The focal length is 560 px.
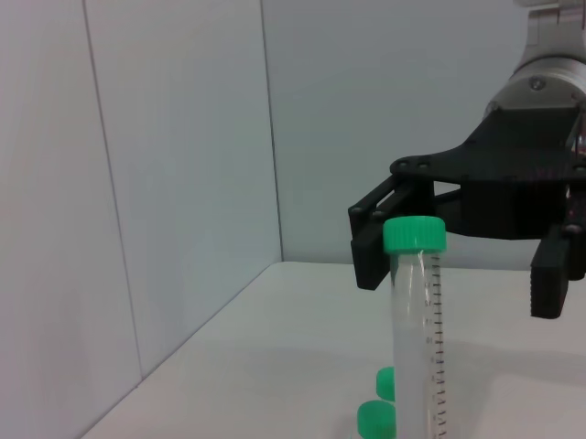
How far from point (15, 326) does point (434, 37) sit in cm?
62.1

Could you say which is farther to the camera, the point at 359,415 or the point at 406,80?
the point at 406,80

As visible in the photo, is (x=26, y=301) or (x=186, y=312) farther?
(x=186, y=312)

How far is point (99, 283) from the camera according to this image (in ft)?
1.659

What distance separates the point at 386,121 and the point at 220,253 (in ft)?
1.028

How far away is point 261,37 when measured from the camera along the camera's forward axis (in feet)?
2.720

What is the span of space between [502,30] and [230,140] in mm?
382

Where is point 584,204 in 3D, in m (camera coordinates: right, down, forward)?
(0.115, -0.007, 0.218)

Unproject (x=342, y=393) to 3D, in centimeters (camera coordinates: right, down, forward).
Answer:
(5.2, 16.0, 52.1)

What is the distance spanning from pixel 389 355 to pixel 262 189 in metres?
0.354

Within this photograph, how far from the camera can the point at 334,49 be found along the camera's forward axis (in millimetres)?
809

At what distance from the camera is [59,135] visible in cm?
45.5

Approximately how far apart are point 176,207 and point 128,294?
0.120 m

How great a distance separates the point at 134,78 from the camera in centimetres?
54.3

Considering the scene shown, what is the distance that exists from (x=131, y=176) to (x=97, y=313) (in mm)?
135

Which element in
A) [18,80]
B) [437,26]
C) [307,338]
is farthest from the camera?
[437,26]

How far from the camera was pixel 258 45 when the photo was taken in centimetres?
81.9

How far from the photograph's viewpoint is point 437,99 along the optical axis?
0.784m

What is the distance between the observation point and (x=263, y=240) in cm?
85.7

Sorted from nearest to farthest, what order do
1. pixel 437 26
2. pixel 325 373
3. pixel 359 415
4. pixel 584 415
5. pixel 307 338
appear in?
pixel 359 415 → pixel 584 415 → pixel 325 373 → pixel 307 338 → pixel 437 26

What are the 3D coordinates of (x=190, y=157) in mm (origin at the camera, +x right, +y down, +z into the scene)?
(-111, -75, 648)

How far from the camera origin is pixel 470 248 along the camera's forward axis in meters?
0.833
